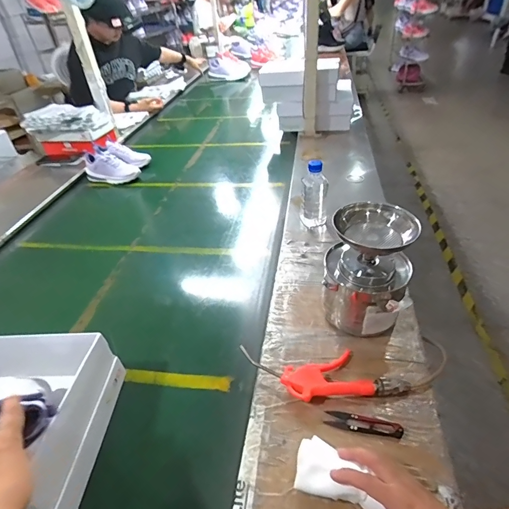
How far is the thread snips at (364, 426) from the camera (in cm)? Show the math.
Endpoints: (324, 421), (403, 433)
Physical span ≈ 11.1 cm
Apparent span = √((403 - 324)² + (433 - 421)²) = 80 px
Focal length ≈ 340 px
Distance = focal length · physical span / apparent span = 340 · 11.1 / 80 = 47.2 cm
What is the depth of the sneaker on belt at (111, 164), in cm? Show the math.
Endpoints: (86, 153), (135, 180)
Physical span ≈ 20.0 cm
Apparent span = √((135 - 86)² + (180 - 153)²) = 56 px
Distance = focal length · physical span / apparent span = 340 · 20.0 / 56 = 121.4 cm
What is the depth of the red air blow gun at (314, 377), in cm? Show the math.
Endpoints: (240, 346), (412, 386)
Physical span ≈ 27.2 cm
Apparent span = √((412 - 240)² + (386 - 346)²) = 177 px
Distance = focal length · physical span / apparent span = 340 · 27.2 / 177 = 52.2 cm
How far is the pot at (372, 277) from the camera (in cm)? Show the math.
Endpoints: (382, 202), (355, 336)
Physical span ≈ 22.8 cm
Apparent span = √((382 - 355)² + (336 - 202)²) = 137 px
Distance = focal length · physical span / apparent span = 340 · 22.8 / 137 = 56.6 cm
